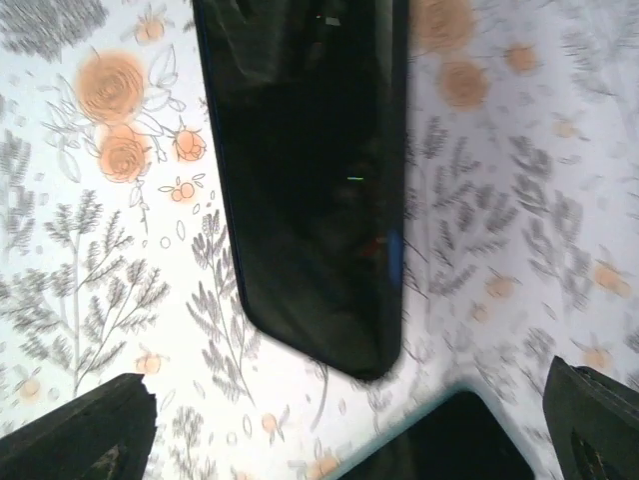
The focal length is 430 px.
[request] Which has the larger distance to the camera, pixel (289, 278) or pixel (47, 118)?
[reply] Pixel (47, 118), by depth.
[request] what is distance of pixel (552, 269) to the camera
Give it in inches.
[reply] 9.3 inches, roughly.
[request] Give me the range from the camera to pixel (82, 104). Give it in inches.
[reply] 10.2 inches.
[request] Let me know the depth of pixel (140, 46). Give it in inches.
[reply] Looks like 10.2 inches.
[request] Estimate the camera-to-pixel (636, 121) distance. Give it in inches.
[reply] About 9.4 inches.
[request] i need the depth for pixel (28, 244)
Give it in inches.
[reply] Looks like 10.1 inches.
